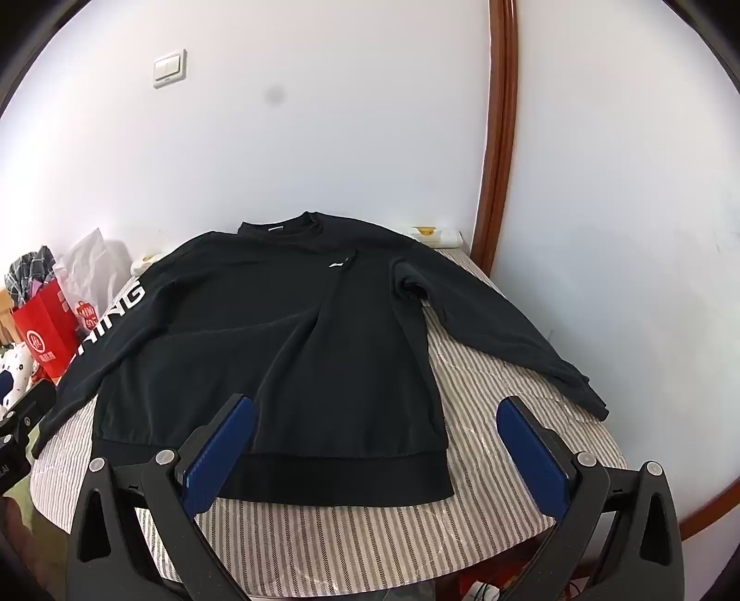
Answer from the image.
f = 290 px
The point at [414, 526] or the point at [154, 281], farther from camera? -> point at [154, 281]
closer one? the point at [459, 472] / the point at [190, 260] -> point at [459, 472]
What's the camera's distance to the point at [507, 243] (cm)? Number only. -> 69.9
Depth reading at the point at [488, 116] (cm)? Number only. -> 60.4
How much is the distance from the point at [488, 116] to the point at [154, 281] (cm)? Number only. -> 95.3
